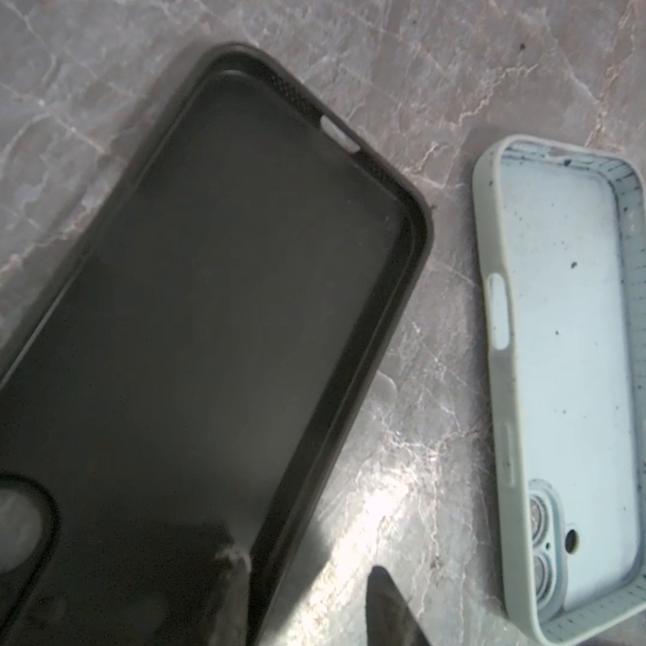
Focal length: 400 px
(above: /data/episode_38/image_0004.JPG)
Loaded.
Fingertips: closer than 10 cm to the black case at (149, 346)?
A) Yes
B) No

A

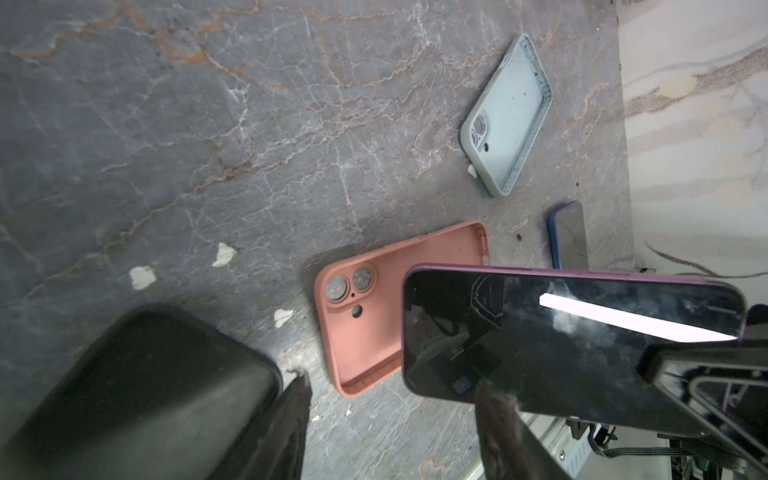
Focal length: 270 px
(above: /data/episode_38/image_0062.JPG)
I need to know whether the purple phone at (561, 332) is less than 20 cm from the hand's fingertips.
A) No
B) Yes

B

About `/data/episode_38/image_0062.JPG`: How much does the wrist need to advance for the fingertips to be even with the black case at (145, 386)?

1.1 cm

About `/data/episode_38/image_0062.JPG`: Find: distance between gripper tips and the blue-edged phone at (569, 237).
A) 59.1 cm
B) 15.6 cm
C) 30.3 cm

C

